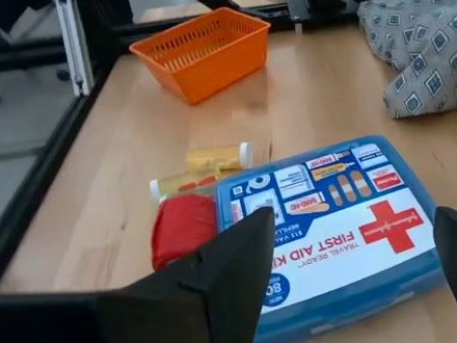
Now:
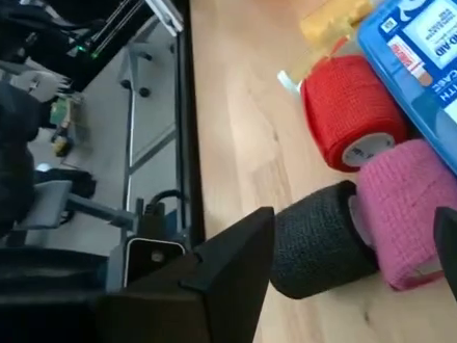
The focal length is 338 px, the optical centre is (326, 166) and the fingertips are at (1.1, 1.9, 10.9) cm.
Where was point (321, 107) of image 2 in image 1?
[167, 225]
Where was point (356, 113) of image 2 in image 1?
[187, 240]
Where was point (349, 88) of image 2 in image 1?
[192, 220]
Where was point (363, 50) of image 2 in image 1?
[215, 197]
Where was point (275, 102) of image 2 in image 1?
[138, 199]
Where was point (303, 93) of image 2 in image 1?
[161, 208]
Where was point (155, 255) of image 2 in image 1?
out of view
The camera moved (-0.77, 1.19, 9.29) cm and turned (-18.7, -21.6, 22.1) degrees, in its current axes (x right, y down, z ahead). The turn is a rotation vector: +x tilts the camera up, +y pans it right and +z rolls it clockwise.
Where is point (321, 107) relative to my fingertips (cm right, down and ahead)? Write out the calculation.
In image 1: (167, 225)
Lens distortion: small
With the camera's turn undone = (167, 225) rotated by (18.7, 21.6, -22.1) degrees = (314, 141)
Disparity in y = 141 − 107 = 34 px
Pixels from centre = 141 − 166 = -25 px
Depth = (focal length × move down − pixels from centre × move ahead) ÷ disparity = (338 × 1.19 − (-25) × 9.29) ÷ 34 = (402.22 − (-232.25)) ÷ 34 = 634.47 ÷ 34 = 18.7 cm
Right of the camera = (x − centre x) × depth ÷ focal length = (321 − 326) × 18.7 ÷ 338 = -0.3 cm
Down from the camera = (y − centre y) × depth ÷ focal length = (107 − 166) × 18.7 ÷ 338 = -3.3 cm
From the fingertips = (right, down, depth) − fingertips = (-0.3, -3.3, 18.7) − (1.1, 1.9, 10.9) = (-1.4, -5.2, 7.8) cm
Between the fingers? no
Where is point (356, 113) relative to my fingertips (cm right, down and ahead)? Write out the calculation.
In image 1: (187, 240)
Lens distortion: small
With the camera's turn undone = (187, 240) rotated by (18.7, 21.6, -22.1) degrees = (335, 148)
Disparity in y = 148 − 113 = 35 px
Pixels from centre = 148 − 166 = -18 px
Depth = (focal length × move down − pixels from centre × move ahead) ÷ disparity = (338 × 1.19 − (-18) × 9.29) ÷ 35 = (402.22 − (-167.22)) ÷ 35 = 569.44 ÷ 35 = 16.3 cm
Right of the camera = (x − centre x) × depth ÷ focal length = (356 − 326) × 16.3 ÷ 338 = 1.4 cm
Down from the camera = (y − centre y) × depth ÷ focal length = (113 − 166) × 16.3 ÷ 338 = -2.6 cm
From the fingertips = (right, down, depth) − fingertips = (1.4, -2.6, 16.3) − (1.1, 1.9, 10.9) = (0.3, -4.5, 5.4) cm
Between the fingers? no
